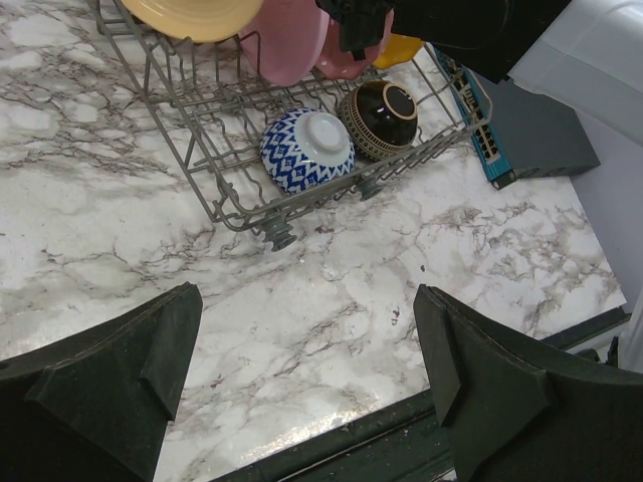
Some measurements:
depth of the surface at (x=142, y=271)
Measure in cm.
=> Around 36.0 centimetres.
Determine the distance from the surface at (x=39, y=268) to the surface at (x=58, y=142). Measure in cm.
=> Around 12.3 centimetres.
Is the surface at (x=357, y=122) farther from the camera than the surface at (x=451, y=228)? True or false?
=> False.
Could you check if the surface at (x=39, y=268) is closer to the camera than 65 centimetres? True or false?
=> True.
